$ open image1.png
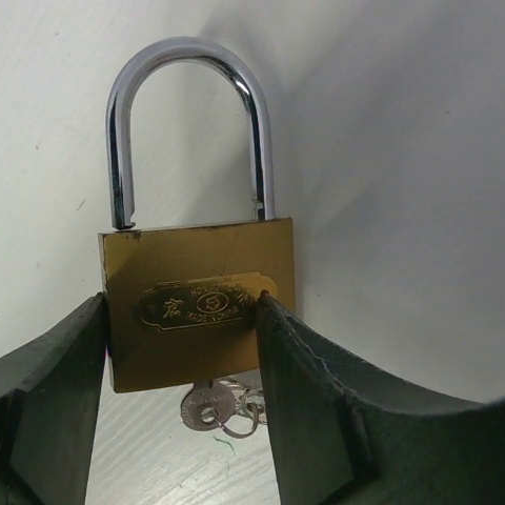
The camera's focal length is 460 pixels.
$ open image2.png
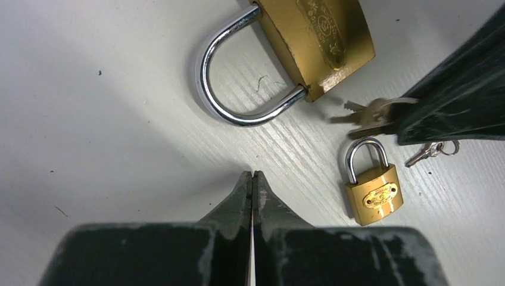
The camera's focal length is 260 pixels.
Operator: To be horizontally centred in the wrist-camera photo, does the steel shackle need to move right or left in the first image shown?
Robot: right
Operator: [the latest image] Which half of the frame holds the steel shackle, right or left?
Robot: right
